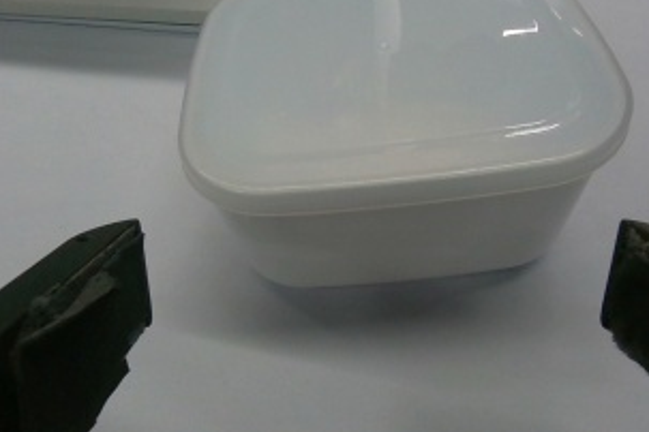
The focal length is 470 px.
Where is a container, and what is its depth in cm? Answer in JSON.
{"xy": [403, 112], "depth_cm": 12.9}
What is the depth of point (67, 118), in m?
0.252
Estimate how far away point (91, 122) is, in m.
0.247
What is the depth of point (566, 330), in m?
0.153
